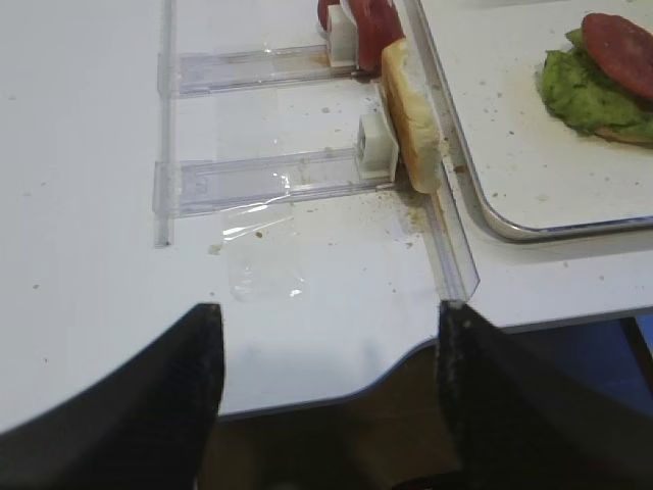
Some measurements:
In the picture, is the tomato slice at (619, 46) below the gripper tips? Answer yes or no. No
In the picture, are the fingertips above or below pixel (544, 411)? Above
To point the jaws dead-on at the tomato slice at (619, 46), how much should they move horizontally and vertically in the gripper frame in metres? 0.194 meters right, then 0.056 meters up
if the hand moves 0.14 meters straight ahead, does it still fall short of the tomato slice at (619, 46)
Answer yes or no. Yes
